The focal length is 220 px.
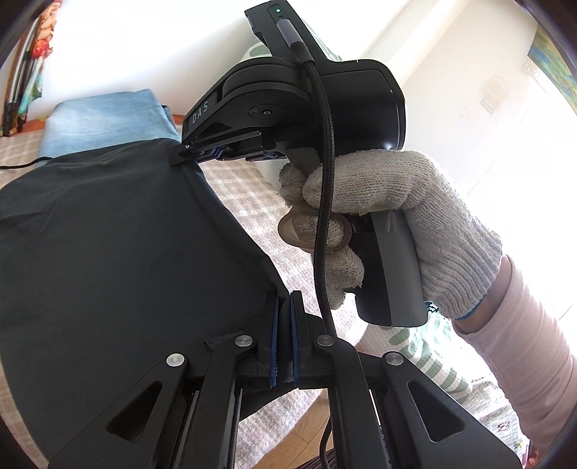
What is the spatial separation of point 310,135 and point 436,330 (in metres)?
0.576

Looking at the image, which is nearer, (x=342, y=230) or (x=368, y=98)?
(x=368, y=98)

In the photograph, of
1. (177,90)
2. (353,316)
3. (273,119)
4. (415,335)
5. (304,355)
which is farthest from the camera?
(177,90)

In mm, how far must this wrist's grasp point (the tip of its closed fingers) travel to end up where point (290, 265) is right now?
182

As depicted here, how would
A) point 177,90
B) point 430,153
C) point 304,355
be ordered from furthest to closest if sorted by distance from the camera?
point 430,153 > point 177,90 > point 304,355

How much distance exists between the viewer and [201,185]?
215 mm

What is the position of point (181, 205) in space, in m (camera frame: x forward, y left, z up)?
(0.191, 0.097, 0.032)

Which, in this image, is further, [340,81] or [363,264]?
[363,264]

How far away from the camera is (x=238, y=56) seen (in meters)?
0.454

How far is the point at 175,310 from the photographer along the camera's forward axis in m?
0.137

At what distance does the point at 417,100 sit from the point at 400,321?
1.410 meters

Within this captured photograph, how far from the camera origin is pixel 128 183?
0.576ft

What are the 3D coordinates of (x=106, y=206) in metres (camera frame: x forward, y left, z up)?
(0.150, 0.161, 0.030)

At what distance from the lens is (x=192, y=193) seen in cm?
20.6

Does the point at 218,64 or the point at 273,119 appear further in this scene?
the point at 218,64

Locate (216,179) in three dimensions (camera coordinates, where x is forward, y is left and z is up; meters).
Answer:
(0.361, 0.118, 0.104)

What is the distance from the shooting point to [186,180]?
0.695 ft

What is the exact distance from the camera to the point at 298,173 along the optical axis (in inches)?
5.34

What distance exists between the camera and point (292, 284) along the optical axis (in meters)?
0.288

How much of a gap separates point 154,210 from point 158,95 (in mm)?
454

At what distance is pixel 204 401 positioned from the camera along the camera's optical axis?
0.154 ft

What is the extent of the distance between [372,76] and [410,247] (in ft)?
0.318

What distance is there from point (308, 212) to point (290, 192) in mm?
18

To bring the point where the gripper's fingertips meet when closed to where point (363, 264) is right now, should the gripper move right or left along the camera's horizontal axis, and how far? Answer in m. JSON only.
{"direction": "right", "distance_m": 0.047}

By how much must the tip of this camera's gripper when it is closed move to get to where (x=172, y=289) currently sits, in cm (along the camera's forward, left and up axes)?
(1.4, 8.1, -0.1)

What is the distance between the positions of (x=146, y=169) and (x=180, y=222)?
8.6 centimetres

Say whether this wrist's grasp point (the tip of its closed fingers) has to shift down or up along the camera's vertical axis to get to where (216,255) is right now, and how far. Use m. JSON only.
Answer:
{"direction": "up", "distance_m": 0.022}
